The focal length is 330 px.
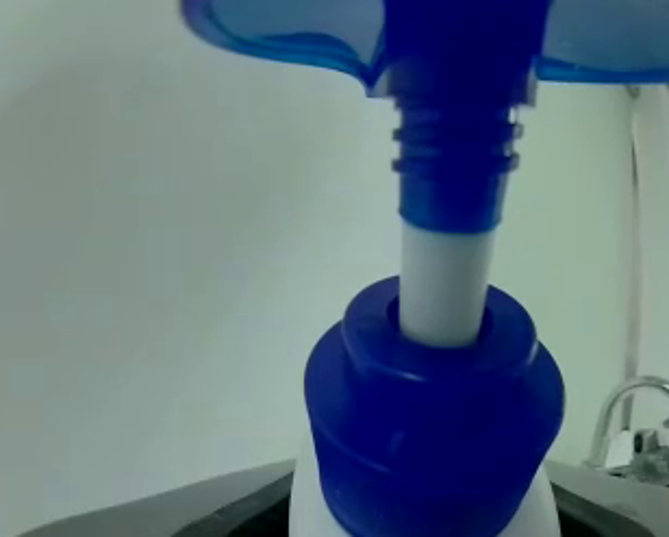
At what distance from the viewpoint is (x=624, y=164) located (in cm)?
108.0

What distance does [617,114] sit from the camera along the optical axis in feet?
3.558

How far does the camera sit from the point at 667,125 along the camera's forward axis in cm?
110.9

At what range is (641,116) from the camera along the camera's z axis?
1215 mm

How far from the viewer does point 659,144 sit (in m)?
1.142

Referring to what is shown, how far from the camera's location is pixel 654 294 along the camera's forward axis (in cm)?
108.9

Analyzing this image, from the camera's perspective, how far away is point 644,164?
119.7cm
